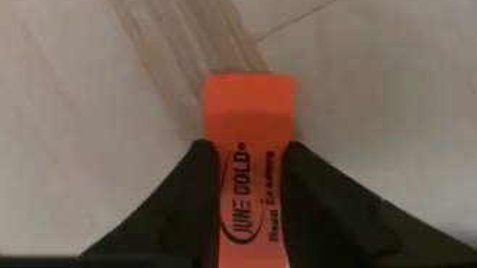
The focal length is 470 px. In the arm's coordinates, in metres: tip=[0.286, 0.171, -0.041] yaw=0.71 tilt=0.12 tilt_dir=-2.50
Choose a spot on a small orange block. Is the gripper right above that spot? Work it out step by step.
Small orange block: pixel (251, 129)
Going straight down, the gripper lands at: (244, 158)
Offset right in the image: about 0.002 m
Offset up in the image: about 0.013 m
Image right, in the arm's axes = (cos(yaw), sin(yaw)) = (cos(0.71), sin(0.71)) = (0.758, 0.652)
Image up, in the arm's axes = (-sin(yaw), cos(yaw)) = (-0.652, 0.758)
Move = offset right * image right + offset up * image up = 0.002 * (0.758, 0.652) + 0.013 * (-0.652, 0.758) = (-0.007, 0.011) m
Target = tip + move = (0.286, 0.171) + (-0.007, 0.011) = (0.279, 0.182) m
Length of the move = sqrt((-0.007)^2 + 0.011^2) = 0.013 m
Lined up (within 0.02 m)? 0.013 < 0.02, so yes
